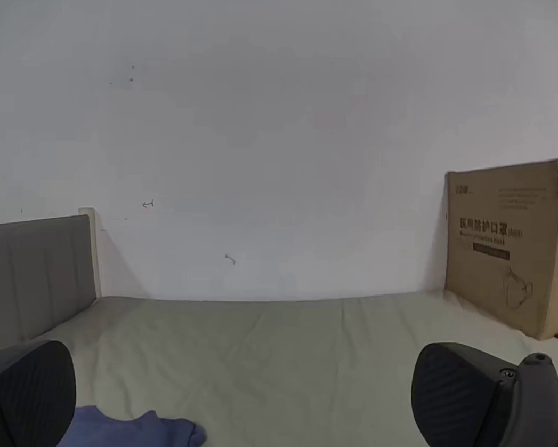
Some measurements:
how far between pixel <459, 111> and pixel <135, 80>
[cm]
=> 143.0 cm
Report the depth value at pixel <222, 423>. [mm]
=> 466 mm
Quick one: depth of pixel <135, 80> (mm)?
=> 1092 mm
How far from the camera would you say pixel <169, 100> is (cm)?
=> 110.8 cm
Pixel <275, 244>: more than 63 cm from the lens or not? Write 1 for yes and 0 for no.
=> 1
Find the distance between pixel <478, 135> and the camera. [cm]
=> 116.5 cm
